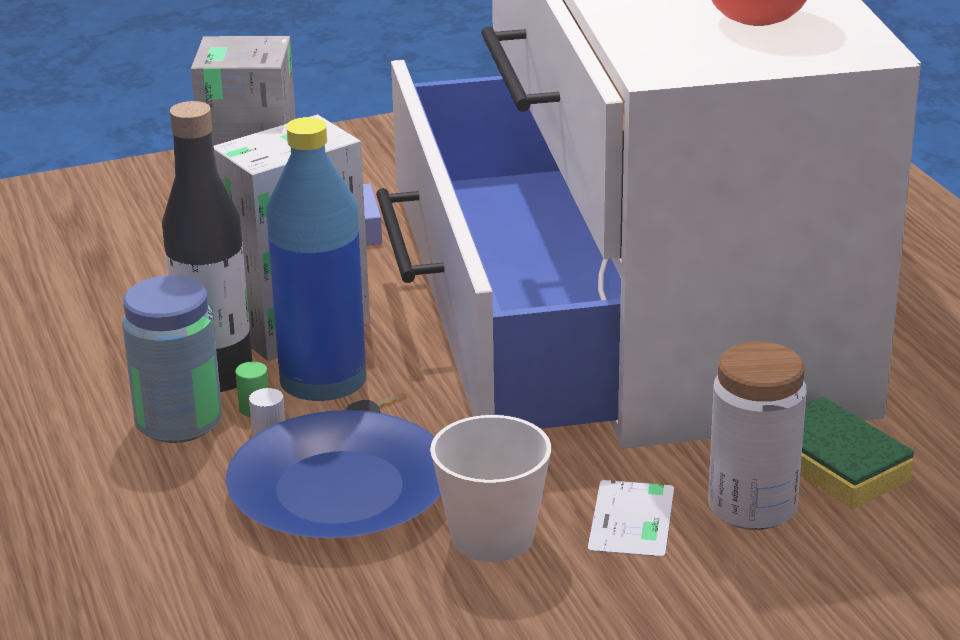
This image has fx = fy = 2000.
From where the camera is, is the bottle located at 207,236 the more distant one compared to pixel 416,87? No.
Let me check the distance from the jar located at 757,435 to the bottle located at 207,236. 45 centimeters.
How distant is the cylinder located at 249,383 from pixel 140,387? 9 centimeters.
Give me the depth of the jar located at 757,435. 137 centimeters.
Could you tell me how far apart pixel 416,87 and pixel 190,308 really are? 43 centimeters.
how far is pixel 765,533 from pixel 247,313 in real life 45 centimeters.
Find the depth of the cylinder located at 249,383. 154 centimeters.
